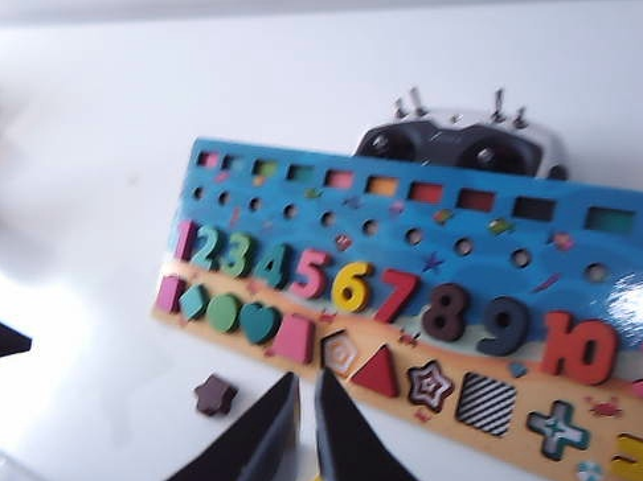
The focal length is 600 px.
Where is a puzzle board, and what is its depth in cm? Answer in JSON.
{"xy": [555, 325], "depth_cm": 35.2}
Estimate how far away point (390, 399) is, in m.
0.408
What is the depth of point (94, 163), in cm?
71.0
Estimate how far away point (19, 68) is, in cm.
91.3
